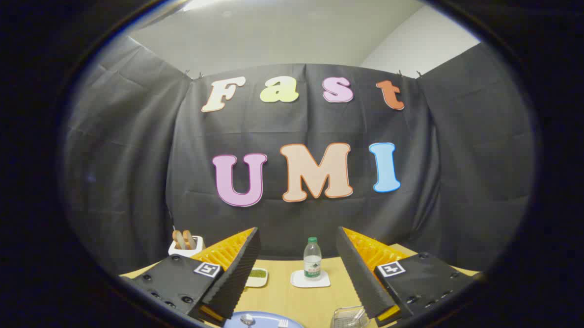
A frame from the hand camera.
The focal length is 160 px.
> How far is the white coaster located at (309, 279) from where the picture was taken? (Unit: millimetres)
422 millimetres.
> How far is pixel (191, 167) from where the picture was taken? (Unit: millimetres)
794 millimetres.
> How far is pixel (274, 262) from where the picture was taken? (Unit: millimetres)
626 millimetres.
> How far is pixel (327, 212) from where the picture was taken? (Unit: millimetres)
716 millimetres.
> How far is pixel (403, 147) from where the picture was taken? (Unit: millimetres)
765 millimetres.
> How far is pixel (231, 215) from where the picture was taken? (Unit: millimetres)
731 millimetres.
